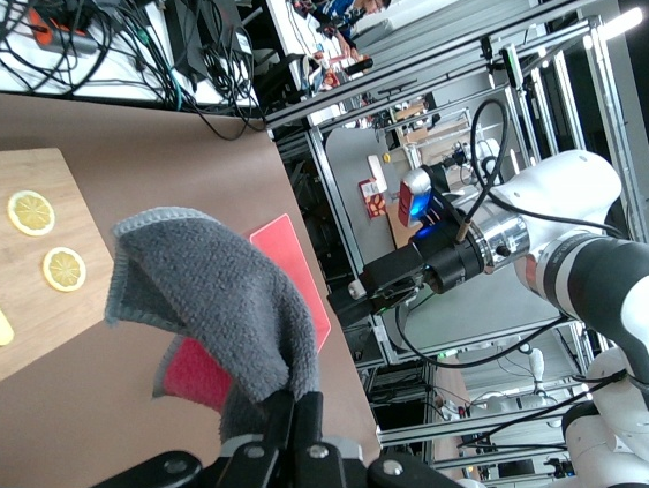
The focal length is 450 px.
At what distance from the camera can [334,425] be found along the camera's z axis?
128.2 centimetres

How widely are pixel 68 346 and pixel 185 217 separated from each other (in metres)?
0.513

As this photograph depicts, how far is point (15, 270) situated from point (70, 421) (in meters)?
0.196

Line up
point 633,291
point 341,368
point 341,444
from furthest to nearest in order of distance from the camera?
point 341,368 → point 633,291 → point 341,444

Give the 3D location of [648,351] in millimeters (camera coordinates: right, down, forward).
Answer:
(312, 103, 425)

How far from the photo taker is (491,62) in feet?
4.117

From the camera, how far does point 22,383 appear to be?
50.2cm

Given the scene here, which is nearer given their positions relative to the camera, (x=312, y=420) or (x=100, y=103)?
(x=312, y=420)

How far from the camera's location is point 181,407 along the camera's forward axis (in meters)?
0.728

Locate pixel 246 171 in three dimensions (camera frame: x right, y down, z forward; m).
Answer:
(-0.217, -0.200, 1.239)

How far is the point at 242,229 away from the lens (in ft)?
3.677

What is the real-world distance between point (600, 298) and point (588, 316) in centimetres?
2.7

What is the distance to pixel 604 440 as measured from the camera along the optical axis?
0.542 m

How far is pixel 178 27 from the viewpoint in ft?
3.496

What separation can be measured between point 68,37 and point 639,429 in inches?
37.77

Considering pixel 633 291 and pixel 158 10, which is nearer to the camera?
pixel 633 291

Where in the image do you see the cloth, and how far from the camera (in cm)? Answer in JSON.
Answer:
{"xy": [219, 301], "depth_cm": 15.5}

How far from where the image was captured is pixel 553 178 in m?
0.479
